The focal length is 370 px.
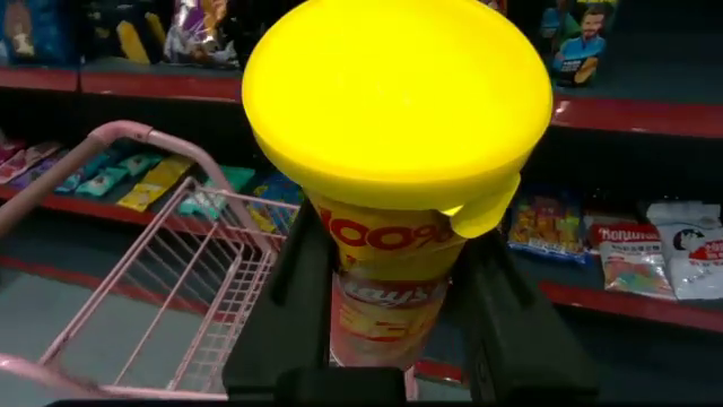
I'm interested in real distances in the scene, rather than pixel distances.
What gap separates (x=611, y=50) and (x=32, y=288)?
2215mm

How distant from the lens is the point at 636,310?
2.455 feet

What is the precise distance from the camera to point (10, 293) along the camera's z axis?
1590 millimetres

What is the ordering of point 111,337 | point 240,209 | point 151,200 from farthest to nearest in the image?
1. point 111,337
2. point 151,200
3. point 240,209

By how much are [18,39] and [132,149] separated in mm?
451

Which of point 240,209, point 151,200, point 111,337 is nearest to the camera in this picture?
point 240,209

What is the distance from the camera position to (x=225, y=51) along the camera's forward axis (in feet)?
2.266

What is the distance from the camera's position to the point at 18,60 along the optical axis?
2.768 feet

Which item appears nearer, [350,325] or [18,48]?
[350,325]

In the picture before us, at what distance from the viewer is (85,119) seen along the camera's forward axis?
1277mm

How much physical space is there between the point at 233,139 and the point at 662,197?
1191 millimetres

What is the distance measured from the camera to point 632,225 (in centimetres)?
82.3

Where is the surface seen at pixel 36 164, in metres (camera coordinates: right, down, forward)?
(-1.115, -0.165, 1.235)

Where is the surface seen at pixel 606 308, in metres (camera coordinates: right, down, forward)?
(0.507, 0.199, 0.762)

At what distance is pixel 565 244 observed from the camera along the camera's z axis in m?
0.808

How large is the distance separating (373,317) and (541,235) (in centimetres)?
82.5

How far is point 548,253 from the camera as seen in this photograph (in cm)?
80.2

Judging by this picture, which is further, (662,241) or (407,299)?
(662,241)

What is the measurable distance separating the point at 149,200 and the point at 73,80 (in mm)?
377

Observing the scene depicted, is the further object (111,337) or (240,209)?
(111,337)

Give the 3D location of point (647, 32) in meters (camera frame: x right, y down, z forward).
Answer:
(0.545, -0.345, 0.695)

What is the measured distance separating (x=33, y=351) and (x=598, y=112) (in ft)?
6.370

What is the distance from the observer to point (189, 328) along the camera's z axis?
134.0 centimetres
